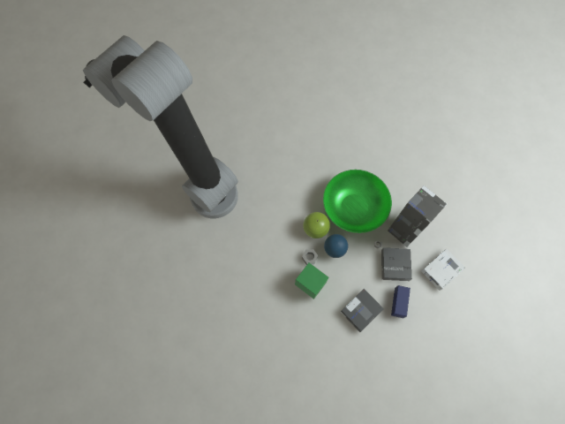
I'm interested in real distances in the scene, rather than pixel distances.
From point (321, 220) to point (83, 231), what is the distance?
68.5 centimetres

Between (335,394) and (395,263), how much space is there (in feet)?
1.24

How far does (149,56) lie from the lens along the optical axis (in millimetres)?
843

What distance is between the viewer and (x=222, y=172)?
3.930ft

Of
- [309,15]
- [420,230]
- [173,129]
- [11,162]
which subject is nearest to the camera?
[173,129]

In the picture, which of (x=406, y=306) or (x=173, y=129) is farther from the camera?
(x=406, y=306)

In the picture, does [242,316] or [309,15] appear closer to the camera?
[242,316]

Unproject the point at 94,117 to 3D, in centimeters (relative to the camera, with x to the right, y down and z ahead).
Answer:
(-59.9, -29.9, 141.7)

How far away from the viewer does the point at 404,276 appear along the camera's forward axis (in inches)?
47.76

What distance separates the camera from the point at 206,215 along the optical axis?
50.49 inches

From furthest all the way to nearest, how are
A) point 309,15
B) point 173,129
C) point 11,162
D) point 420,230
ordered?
point 309,15 > point 11,162 > point 420,230 > point 173,129

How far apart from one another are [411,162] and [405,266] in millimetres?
336

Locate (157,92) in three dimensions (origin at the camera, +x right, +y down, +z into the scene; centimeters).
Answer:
(-23.6, -22.6, 84.3)

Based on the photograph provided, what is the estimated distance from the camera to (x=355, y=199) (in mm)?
1318

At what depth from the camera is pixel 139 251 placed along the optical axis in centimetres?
126.4

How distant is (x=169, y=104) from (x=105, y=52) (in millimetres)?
203

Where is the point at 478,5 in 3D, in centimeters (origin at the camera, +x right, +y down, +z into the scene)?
(69.4, -73.2, 158.3)

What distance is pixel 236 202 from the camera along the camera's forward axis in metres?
1.30

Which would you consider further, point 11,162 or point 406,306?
point 11,162

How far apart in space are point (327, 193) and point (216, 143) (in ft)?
1.26

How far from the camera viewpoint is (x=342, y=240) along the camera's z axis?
1212mm

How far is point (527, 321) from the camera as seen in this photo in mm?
1200

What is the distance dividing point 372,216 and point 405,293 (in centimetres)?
23.8
